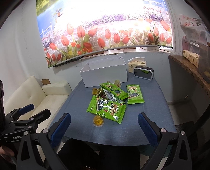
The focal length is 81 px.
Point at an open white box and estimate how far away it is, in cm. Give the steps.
Location: (105, 72)
Edge pixels: (80, 74), (126, 68)
Apparent span = √((126 - 80)² + (74 - 68)²) = 46 px
Physical span ≈ 28.4 cm
Depth = focal length × physical span / apparent span = 81 × 28.4 / 46 = 50.0 cm
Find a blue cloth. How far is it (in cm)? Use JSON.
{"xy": [150, 104], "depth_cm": 31.7}
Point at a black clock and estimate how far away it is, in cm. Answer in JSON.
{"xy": [143, 72], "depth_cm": 46.4}
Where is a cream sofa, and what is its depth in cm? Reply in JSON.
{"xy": [39, 95], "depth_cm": 103.2}
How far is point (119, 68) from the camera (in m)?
0.449
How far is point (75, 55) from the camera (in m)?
0.736
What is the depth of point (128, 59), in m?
0.691
